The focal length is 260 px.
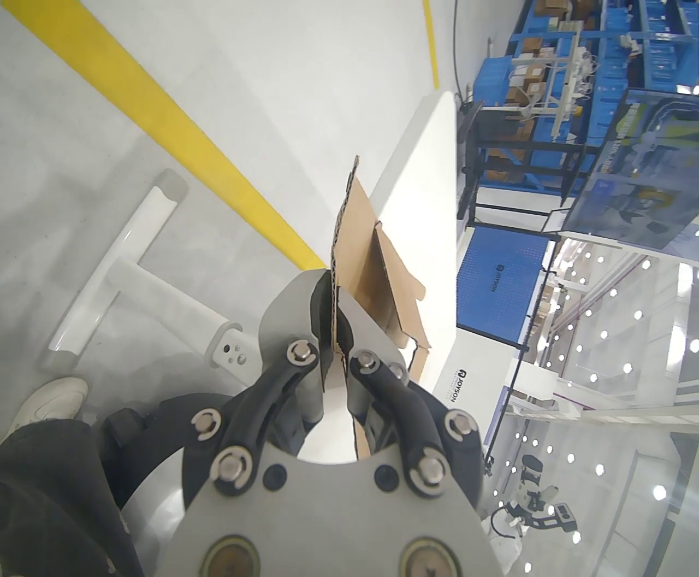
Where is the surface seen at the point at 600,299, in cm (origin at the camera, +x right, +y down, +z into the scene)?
(487.1, 10.4, 447.9)

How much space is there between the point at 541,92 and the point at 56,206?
334.2cm

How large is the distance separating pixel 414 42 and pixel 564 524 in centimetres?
197.1

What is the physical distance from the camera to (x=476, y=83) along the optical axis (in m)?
2.219

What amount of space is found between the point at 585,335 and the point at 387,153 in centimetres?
578.2

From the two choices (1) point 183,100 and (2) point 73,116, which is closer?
(2) point 73,116

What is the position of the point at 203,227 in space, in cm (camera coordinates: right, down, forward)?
(-34.9, -17.7, 68.9)

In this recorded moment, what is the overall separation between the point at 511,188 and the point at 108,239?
3.733 meters

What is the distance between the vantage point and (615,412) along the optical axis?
4075 mm

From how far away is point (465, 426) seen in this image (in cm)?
7.0

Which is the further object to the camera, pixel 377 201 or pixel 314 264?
pixel 314 264

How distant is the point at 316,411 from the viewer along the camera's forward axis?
94 millimetres

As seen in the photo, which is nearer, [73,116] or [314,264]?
[73,116]

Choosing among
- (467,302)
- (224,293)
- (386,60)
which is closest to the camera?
(224,293)

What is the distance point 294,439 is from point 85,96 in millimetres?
687

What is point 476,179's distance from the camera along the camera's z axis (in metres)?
2.583

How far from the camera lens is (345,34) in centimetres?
87.1

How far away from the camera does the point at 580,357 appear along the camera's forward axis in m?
4.682

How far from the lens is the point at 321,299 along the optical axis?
0.117m

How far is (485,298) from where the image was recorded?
3.394 metres

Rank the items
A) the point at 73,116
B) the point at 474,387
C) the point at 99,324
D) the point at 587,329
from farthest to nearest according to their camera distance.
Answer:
the point at 587,329
the point at 474,387
the point at 99,324
the point at 73,116

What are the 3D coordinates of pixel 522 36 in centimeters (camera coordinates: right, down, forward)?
(229.6, -311.5, 284.1)

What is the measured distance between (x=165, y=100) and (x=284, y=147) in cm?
36.7
